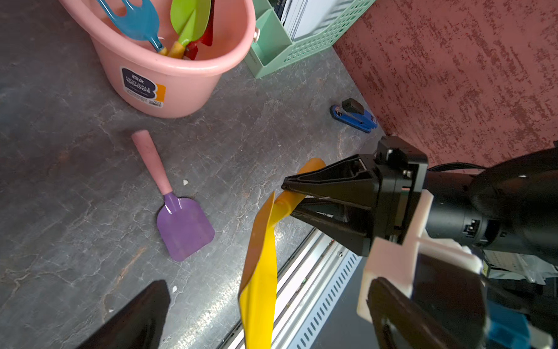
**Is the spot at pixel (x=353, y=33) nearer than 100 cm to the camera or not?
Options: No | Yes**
Yes

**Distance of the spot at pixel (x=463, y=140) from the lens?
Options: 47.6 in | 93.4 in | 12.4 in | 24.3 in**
24.3 in

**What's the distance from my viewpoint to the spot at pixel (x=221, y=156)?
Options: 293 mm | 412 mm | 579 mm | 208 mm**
412 mm

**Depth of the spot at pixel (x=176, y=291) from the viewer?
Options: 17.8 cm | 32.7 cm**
32.7 cm

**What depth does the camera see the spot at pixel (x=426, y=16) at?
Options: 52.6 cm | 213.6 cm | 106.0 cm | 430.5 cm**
52.6 cm

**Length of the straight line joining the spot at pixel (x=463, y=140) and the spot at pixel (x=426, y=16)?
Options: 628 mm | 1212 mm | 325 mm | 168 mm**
325 mm

